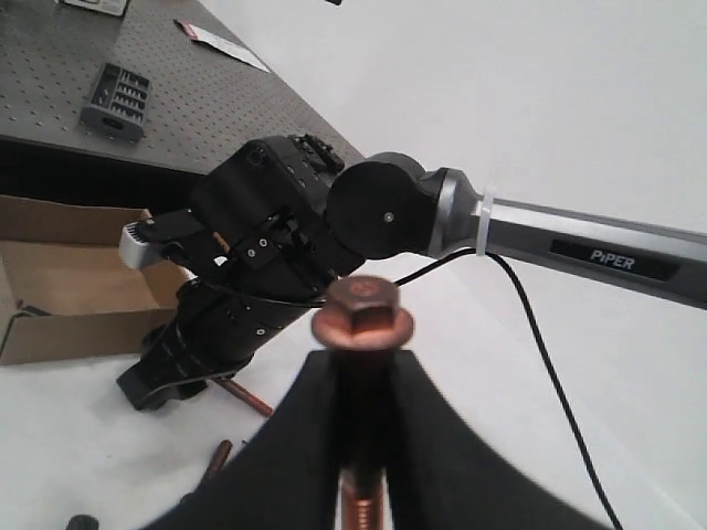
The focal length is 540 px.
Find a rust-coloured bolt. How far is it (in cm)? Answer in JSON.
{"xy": [361, 317], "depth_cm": 9.8}
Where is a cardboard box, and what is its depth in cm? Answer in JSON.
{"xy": [72, 303], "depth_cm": 47.3}
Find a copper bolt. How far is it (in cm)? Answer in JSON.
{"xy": [232, 387], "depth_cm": 47.7}
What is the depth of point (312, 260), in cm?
35.2
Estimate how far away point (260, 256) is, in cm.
34.8
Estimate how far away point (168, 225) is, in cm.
34.7
